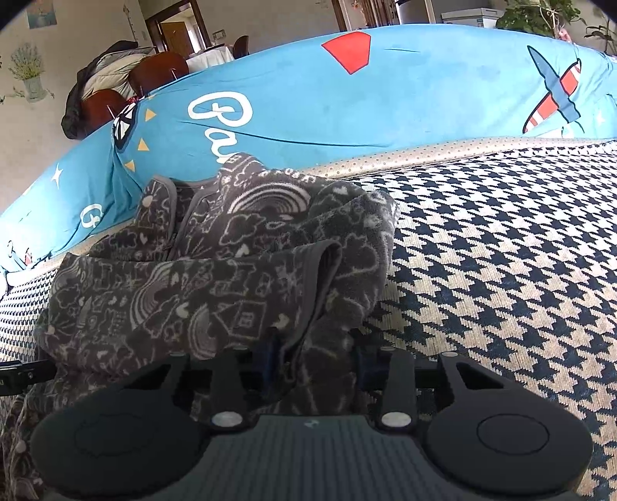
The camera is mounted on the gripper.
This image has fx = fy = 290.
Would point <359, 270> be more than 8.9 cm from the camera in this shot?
yes

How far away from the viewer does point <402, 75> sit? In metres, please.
0.273 m

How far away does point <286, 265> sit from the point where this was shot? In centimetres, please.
18.4 cm

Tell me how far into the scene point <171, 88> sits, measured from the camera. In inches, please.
12.1 in

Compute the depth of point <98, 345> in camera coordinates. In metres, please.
0.188 m

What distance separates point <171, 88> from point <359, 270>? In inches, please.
14.4 in

